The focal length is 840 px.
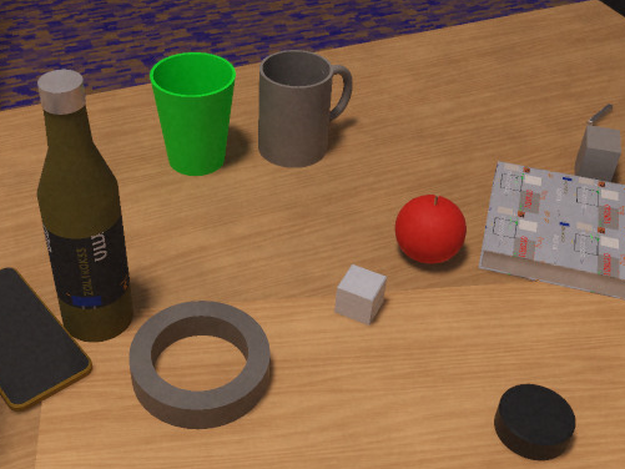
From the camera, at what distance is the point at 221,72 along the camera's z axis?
842 millimetres

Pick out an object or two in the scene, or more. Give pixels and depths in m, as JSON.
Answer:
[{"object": "block", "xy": [598, 154], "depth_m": 0.849}, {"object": "cube", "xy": [359, 294], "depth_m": 0.698}, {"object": "cup", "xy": [193, 115], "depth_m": 0.797}, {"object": "book", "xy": [606, 240], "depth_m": 0.780}]

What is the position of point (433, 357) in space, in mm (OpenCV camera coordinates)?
(98, 100, 694)

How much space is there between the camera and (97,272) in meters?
0.634

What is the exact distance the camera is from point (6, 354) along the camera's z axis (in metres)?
0.657

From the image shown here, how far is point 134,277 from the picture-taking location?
74.4 cm

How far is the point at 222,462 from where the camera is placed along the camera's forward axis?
608mm

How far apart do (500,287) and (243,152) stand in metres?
0.305

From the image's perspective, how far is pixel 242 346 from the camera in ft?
2.222

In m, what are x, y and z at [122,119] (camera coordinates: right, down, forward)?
(-0.213, -0.130, 0.929)

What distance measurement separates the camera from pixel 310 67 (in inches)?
34.48

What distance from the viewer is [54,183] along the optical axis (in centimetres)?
58.5

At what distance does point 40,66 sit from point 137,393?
238.9cm
